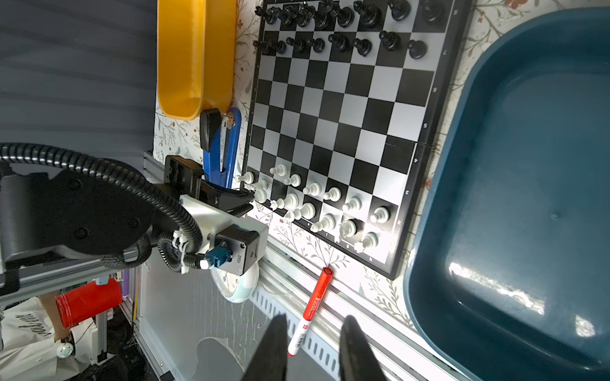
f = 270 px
Prompt: How far is pixel (143, 60) from me, looking through this camera?
a: 17.6cm b: 27.7cm c: 43.4cm d: 68.1cm
Response: d

Prompt: What's nearer the camera in this picture, pixel (110, 210) or pixel (379, 161)?
a: pixel (379, 161) b: pixel (110, 210)
Response: b

Prompt: Report the depth value at pixel (160, 47).
a: 50.9cm b: 15.7cm c: 28.2cm
Response: a

